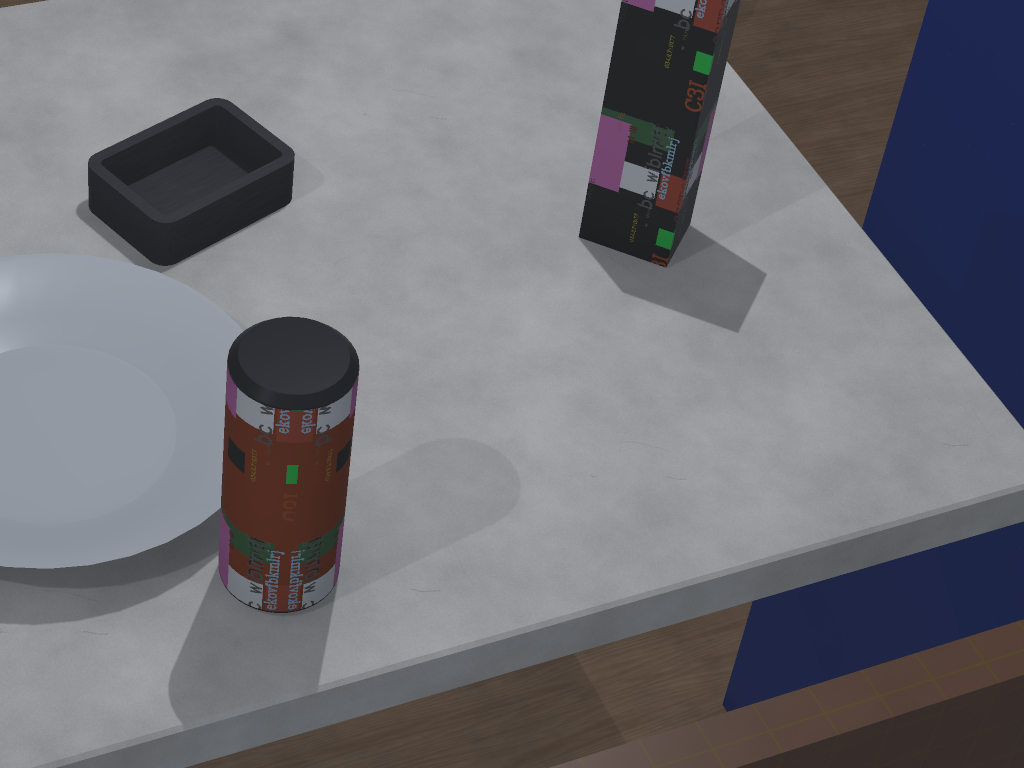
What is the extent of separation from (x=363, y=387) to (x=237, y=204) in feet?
0.42

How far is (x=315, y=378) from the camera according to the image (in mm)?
928

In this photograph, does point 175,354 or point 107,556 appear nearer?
point 107,556

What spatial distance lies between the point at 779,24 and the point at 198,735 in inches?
85.85

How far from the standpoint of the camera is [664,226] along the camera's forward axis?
3.895 ft

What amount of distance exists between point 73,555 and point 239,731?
104 mm

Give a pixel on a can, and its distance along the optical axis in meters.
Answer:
[286,462], 0.941 meters

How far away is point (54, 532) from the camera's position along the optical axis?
102.1cm

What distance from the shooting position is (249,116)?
1.21 m

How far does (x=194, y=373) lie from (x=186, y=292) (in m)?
0.04

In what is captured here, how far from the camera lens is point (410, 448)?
1092 mm

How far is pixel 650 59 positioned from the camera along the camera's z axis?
1124 mm

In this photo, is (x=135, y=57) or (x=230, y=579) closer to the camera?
(x=230, y=579)

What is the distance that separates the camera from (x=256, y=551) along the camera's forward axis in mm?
982

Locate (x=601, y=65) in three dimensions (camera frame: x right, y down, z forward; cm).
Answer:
(5.1, -18.1, 132.3)

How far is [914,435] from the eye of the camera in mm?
1138

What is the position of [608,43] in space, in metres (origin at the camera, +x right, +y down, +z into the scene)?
(0.055, -0.196, 1.339)

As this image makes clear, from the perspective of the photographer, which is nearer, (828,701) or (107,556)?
(828,701)
